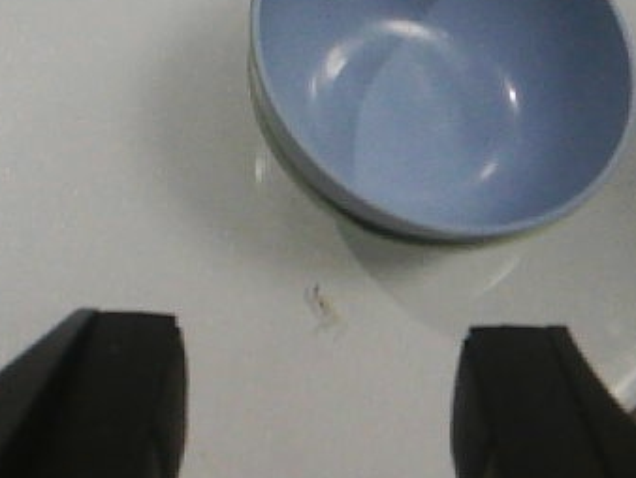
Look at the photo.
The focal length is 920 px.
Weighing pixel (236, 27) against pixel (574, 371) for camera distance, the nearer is pixel (574, 371).
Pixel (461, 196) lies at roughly 34.0 centimetres from the camera.
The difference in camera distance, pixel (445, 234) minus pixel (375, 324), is -6.9 centimetres.
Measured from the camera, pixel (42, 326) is 34.4 centimetres away.
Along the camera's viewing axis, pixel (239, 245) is 35.5 centimetres out.
